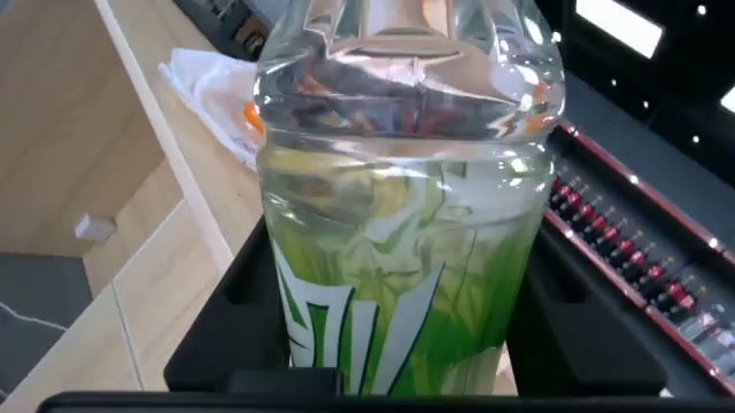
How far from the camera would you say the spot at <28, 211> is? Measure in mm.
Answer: 1087 millimetres
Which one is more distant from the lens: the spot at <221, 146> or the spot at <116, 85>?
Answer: The spot at <116, 85>
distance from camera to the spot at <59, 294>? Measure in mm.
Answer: 1155 millimetres
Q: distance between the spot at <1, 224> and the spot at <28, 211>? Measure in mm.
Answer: 74 millimetres
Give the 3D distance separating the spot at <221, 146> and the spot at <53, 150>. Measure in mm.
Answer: 881 millimetres
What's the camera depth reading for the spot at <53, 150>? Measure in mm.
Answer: 1015 millimetres
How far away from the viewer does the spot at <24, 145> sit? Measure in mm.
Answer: 972 millimetres
